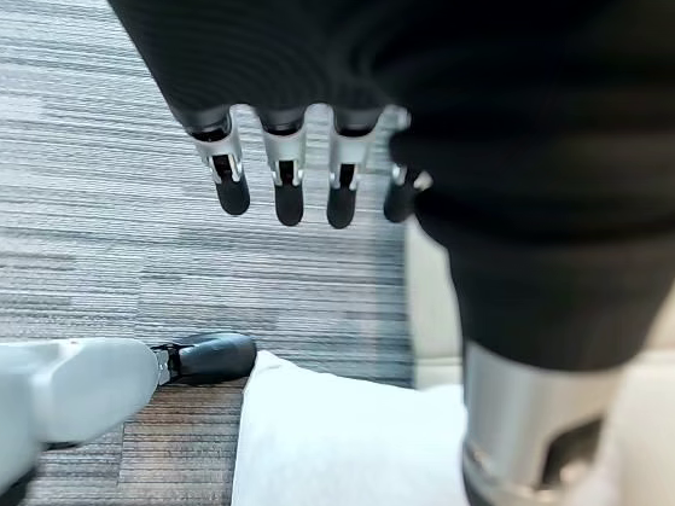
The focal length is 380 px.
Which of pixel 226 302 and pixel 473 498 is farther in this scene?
pixel 226 302

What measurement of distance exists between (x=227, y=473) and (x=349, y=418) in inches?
13.06

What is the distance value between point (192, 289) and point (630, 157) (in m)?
0.60

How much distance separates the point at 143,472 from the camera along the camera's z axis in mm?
492

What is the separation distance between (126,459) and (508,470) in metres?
0.56

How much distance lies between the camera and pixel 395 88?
0.06 meters

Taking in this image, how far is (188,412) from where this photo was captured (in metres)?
0.53

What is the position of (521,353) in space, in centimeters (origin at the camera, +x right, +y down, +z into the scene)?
(3.5, 1.9, 7.0)

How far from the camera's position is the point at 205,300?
0.58 meters

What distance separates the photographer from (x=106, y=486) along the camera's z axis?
1.576 ft

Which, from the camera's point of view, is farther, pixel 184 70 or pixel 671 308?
pixel 671 308

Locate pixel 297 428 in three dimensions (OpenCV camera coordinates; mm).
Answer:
(-36, 155, 323)

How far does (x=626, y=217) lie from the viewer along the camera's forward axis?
52 mm

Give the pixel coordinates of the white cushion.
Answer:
(337,464)

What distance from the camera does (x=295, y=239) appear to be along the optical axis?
2.036 ft

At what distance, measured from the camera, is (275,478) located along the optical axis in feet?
1.04

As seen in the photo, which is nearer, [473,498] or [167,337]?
[473,498]

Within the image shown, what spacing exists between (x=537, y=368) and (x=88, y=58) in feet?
2.69
